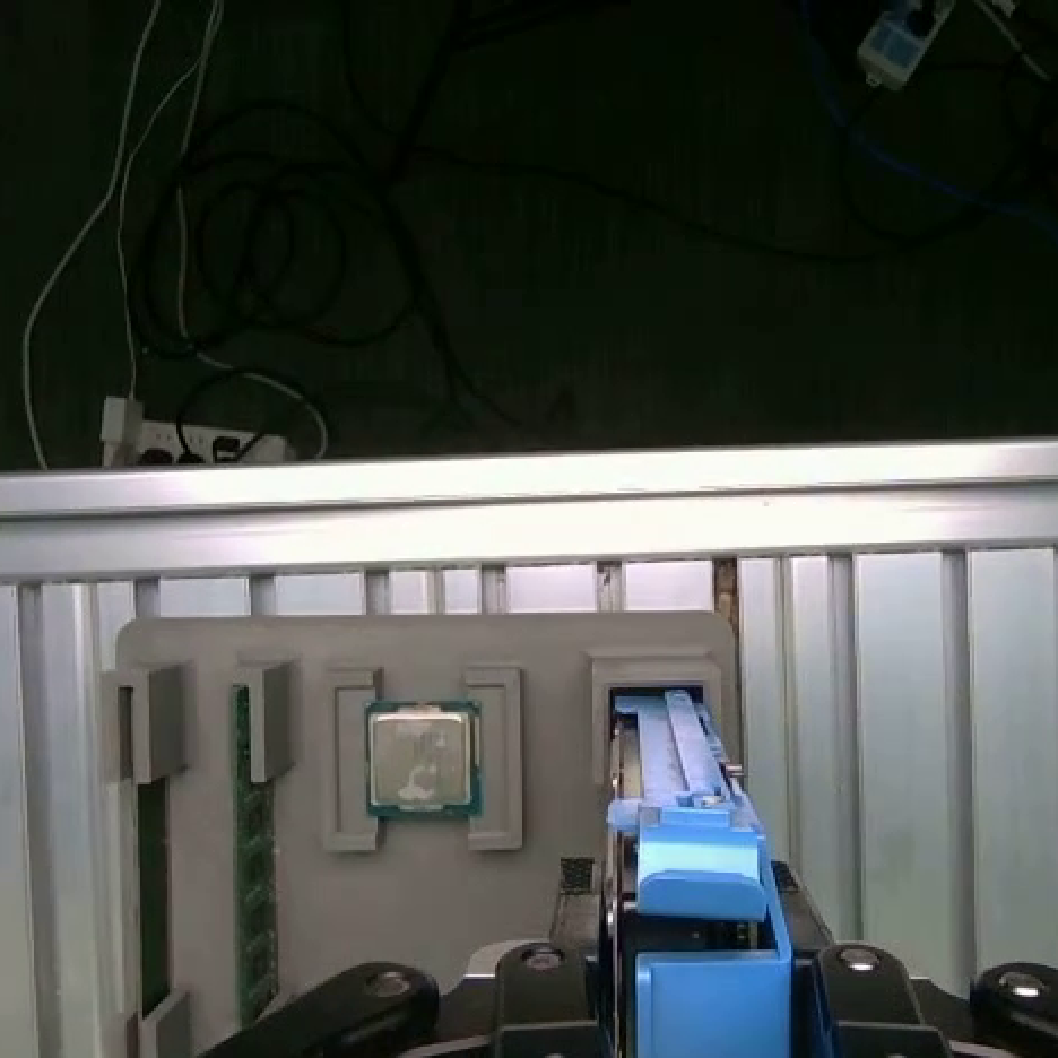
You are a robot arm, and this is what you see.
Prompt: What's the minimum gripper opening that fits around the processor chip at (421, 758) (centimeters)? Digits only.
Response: 3.7

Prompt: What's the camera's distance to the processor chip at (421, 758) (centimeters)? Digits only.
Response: 28.6

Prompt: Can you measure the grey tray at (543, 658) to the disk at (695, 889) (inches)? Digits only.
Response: 7.0

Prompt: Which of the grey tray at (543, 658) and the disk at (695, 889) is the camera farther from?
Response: grey tray

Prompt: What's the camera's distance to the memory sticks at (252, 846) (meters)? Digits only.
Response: 0.281

